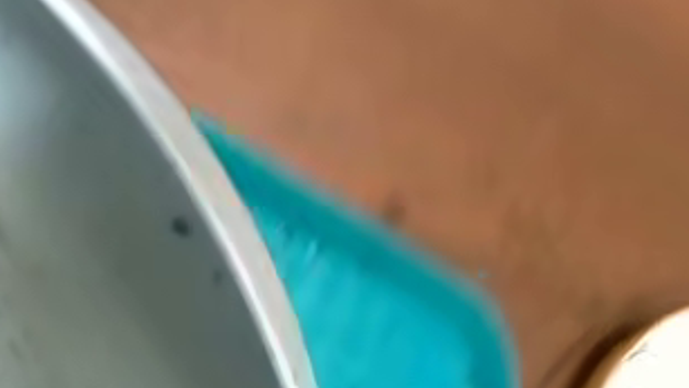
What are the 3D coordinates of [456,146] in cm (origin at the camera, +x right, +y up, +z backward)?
(5.1, 2.1, -33.5)

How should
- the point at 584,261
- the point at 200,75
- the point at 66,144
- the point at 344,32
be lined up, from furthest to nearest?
the point at 584,261, the point at 344,32, the point at 200,75, the point at 66,144

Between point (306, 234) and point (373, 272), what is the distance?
34mm

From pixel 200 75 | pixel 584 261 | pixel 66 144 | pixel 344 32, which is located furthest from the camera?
pixel 584 261

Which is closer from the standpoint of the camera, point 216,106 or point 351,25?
point 216,106

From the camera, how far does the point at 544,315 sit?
343 mm

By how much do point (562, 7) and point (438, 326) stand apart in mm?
182

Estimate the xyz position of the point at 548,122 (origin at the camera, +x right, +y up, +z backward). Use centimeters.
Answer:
(10.0, 3.5, -36.4)

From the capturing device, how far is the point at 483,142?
1.123 ft

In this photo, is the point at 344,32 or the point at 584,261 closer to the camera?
the point at 344,32

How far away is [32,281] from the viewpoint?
10.6 centimetres

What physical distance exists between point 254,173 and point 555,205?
0.162 m

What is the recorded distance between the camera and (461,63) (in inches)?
13.54

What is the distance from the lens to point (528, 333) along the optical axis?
336 millimetres

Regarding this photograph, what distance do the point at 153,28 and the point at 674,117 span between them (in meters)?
0.287

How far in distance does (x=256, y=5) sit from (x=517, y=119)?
0.448 ft

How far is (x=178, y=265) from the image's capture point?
3.85 inches

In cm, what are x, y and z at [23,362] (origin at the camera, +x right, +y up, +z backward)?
(-4.9, -2.6, -10.8)

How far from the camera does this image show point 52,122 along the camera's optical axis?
0.329 feet

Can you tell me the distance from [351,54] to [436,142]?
54 mm

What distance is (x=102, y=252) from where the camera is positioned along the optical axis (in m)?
0.102

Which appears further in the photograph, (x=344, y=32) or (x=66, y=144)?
(x=344, y=32)

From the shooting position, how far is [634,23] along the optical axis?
40.6 cm
